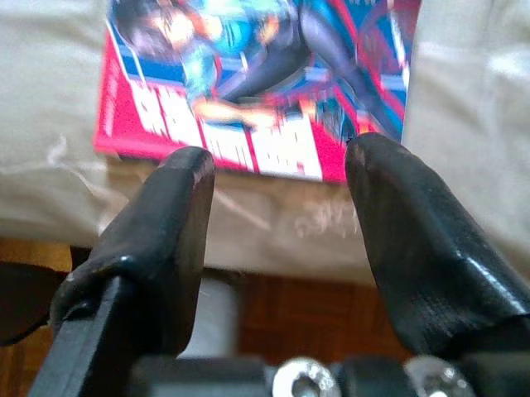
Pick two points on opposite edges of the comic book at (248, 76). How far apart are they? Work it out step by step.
True span ≈ 21.3 cm
Edge pixels: (104, 61), (405, 94)
Apparent span = √((405 − 104)² + (94 − 61)²) = 303 px
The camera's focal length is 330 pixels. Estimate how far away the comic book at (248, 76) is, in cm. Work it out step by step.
Distance = focal length × true span / apparent span = 330 × 21.3 / 303 = 23.2 cm
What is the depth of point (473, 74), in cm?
25.3
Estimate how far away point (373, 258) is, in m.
0.082
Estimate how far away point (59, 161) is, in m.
0.228
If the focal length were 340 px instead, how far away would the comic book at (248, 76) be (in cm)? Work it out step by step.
Distance = focal length × true span / apparent span = 340 × 21.3 / 303 = 23.9 cm
